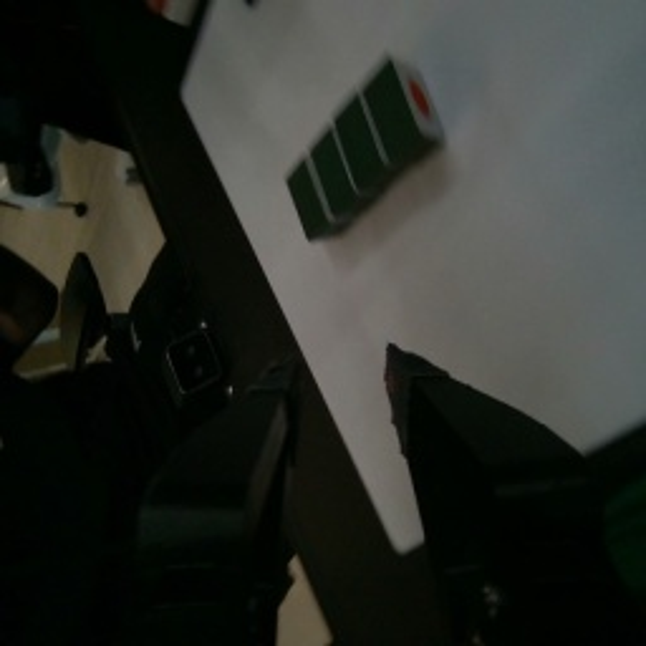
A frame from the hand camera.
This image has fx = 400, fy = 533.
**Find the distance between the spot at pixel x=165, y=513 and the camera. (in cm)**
7.0 centimetres

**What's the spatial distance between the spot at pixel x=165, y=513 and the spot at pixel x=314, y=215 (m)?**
0.206 metres

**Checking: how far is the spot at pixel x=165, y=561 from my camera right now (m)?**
0.070 metres

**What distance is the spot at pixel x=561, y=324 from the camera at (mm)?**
211 millimetres

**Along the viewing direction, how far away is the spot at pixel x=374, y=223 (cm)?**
27.5 centimetres

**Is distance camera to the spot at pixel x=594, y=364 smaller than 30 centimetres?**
Yes

